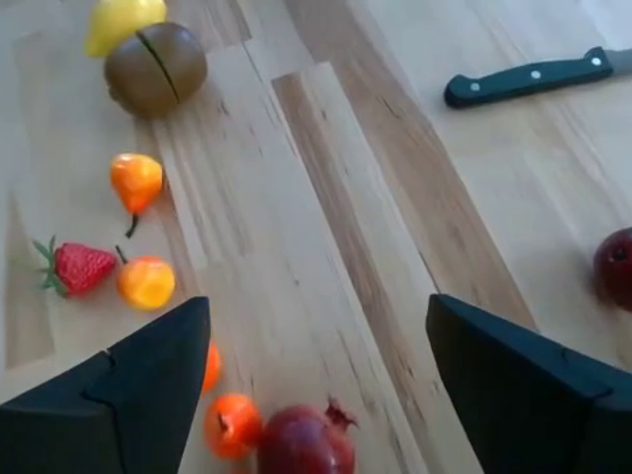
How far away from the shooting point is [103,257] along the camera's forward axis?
24.8cm

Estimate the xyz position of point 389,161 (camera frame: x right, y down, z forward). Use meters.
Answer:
(0.047, -0.049, 0.278)

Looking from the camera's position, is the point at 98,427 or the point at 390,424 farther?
the point at 390,424

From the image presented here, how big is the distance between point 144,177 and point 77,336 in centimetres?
10.5

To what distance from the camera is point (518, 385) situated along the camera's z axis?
0.074m

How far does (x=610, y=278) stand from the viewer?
231 mm

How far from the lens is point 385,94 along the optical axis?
0.293m

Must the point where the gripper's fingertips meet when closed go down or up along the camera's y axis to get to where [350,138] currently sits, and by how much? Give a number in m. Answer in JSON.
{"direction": "up", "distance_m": 0.083}

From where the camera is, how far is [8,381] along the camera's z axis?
0.240m

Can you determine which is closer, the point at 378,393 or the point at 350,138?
the point at 378,393

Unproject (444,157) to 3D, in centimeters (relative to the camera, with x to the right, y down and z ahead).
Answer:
(8.2, -5.1, 27.9)

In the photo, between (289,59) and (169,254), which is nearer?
(169,254)

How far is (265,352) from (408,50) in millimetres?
226

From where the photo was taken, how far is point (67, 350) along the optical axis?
0.245m

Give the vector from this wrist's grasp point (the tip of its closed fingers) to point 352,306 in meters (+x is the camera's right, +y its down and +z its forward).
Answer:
(0.018, 0.022, 0.142)

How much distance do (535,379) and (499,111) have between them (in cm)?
25.6

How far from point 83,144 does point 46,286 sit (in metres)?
0.101

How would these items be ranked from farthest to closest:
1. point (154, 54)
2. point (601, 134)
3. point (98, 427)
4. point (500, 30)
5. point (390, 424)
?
point (500, 30) > point (601, 134) > point (154, 54) > point (390, 424) > point (98, 427)

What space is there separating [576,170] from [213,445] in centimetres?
26.6

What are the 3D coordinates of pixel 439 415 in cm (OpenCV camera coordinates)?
(6.6, 9.7, 23.5)

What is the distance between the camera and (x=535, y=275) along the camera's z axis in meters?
0.256

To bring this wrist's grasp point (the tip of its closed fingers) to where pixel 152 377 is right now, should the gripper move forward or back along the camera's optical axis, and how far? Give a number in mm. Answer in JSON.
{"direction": "back", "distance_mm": 42}

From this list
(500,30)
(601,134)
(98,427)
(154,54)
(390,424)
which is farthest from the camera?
(500,30)

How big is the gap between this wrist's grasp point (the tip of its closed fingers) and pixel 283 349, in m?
0.145

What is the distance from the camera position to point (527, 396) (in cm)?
7.2

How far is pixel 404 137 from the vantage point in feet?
0.929

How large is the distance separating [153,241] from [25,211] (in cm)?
9.4
